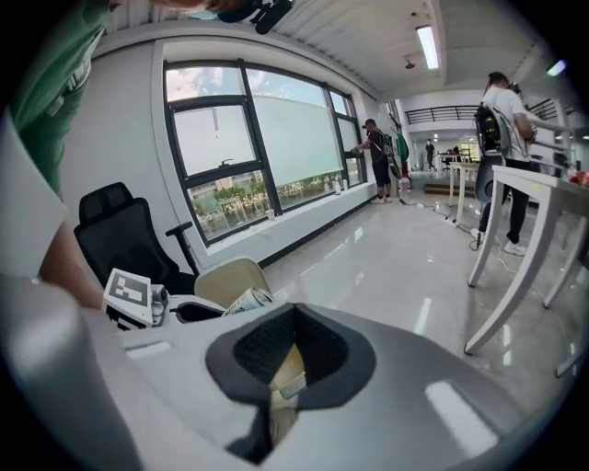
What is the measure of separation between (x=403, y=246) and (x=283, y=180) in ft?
5.16

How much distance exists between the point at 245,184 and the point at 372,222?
1.73 metres

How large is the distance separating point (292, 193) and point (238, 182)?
74.8 centimetres

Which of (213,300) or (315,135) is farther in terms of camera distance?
(315,135)

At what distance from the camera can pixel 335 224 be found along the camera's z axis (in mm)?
2041

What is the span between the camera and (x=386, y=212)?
204.0 centimetres

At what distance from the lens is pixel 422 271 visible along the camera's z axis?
0.81 meters

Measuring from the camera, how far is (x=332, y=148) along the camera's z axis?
222.9 centimetres

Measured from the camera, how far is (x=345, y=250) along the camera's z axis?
1369 millimetres

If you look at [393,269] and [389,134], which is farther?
[389,134]

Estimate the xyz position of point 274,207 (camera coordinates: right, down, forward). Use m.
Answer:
(-0.253, -0.354, 1.669)

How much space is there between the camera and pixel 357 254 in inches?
49.54

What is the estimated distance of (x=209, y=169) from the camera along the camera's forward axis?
118.1cm

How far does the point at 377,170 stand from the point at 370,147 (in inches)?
18.22

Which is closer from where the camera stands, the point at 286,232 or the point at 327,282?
the point at 327,282

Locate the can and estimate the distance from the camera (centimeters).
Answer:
(241, 299), 20.3 centimeters

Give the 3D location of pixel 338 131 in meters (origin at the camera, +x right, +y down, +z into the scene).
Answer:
(0.789, -1.946, 2.151)

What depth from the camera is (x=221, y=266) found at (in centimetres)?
29.5
